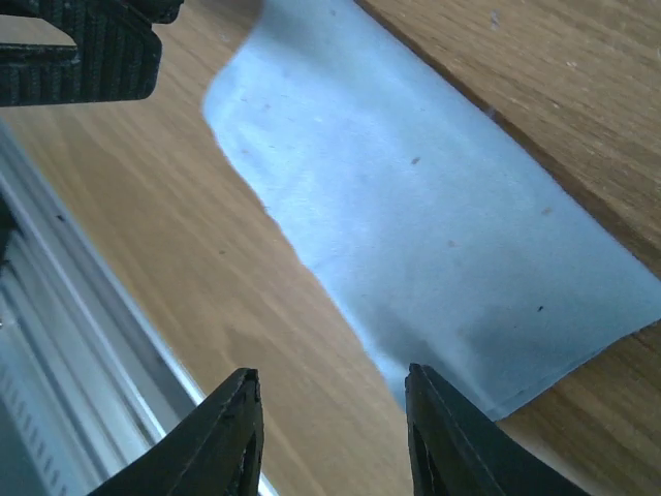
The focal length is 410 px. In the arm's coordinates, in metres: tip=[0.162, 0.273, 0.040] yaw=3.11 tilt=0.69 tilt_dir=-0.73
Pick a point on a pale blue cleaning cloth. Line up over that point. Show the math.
Pale blue cleaning cloth: pixel (462, 266)
Going straight down, the gripper lands at: (388, 355)
Offset right in the picture: about 0.022 m
Offset up in the picture: about 0.028 m
Picture right, in the arm's axes = (cos(yaw), sin(yaw)) = (cos(3.11), sin(3.11)) = (-1.000, 0.032)
Picture up, in the arm's axes = (-sin(yaw), cos(yaw)) = (-0.032, -1.000)
Move = offset right * picture right + offset up * picture up = 0.022 * (-1.000, 0.032) + 0.028 * (-0.032, -1.000) = (-0.023, -0.027) m
Goal = tip + move = (0.162, 0.273) + (-0.023, -0.027) = (0.139, 0.246) m
Length of the move = sqrt((-0.023)^2 + (-0.027)^2) = 0.035 m
Lined up before moving (within 0.02 m)? 0.035 >= 0.02, so no
